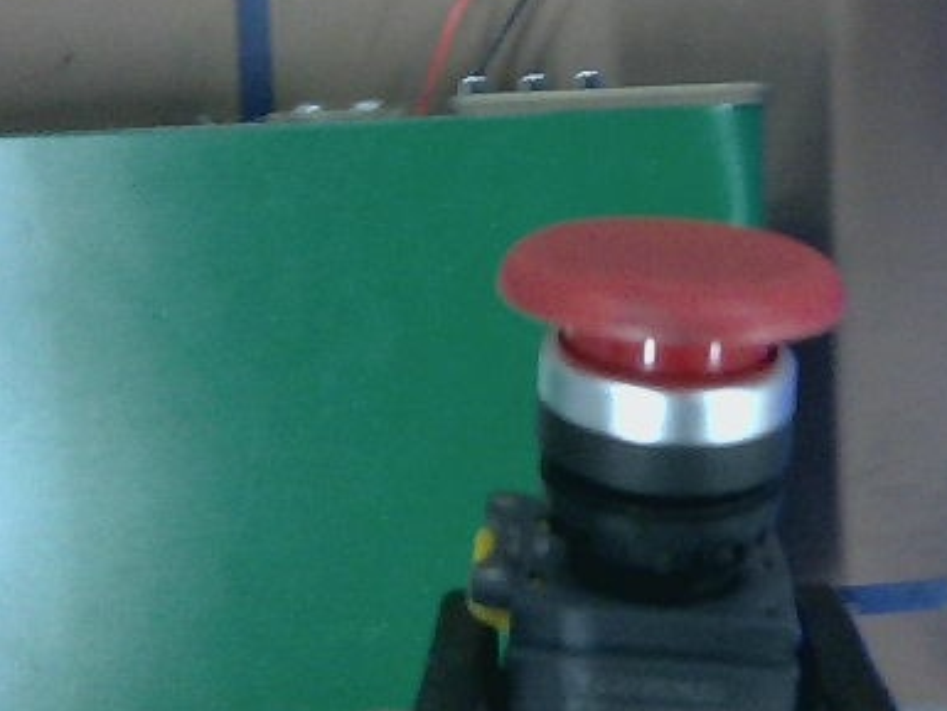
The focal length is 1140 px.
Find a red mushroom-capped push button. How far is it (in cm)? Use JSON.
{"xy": [670, 303], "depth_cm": 12.9}
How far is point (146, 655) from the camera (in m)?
0.29
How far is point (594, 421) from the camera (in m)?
0.13
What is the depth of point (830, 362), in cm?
36.5
